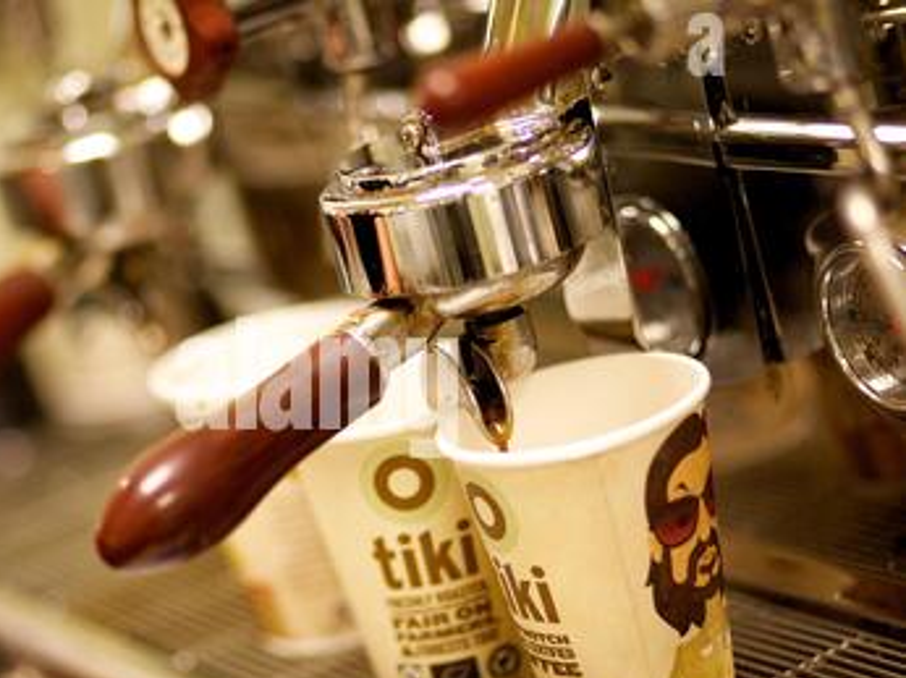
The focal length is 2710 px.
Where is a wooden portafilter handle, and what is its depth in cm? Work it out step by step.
Location: (236, 456)
Endpoints: (100, 556), (373, 352)
Size in pixels = √((373 - 100)² + (556 - 352)²) = 341 px
Actual size ≈ 9.8 cm
Distance from the camera = focal length × actual size / size in pixels = 2710 × 9.8 / 341 = 77.9 cm
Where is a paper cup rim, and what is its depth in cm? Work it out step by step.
Location: (603, 438)
Endpoints: (456, 462), (710, 380)
Size in pixels = √((710 - 456)² + (462 - 380)²) = 267 px
Actual size ≈ 7.7 cm
Distance from the camera = focal length × actual size / size in pixels = 2710 × 7.7 / 267 = 78.2 cm
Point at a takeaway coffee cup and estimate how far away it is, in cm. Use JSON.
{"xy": [611, 548], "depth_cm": 78.8}
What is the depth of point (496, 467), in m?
0.788
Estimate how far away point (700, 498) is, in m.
0.798
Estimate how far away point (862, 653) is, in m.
0.848
